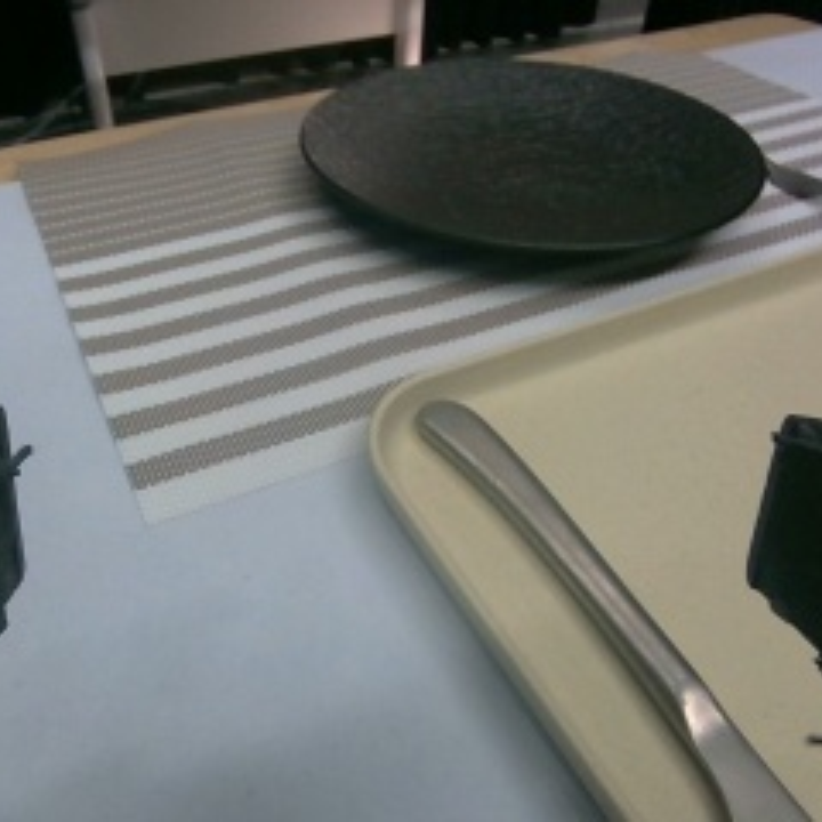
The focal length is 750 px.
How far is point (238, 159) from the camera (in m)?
0.388
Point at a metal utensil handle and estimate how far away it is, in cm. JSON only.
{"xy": [457, 433], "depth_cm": 22.3}
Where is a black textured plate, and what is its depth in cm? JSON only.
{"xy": [508, 155], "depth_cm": 36.5}
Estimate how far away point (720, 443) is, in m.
0.226
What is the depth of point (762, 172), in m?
0.313
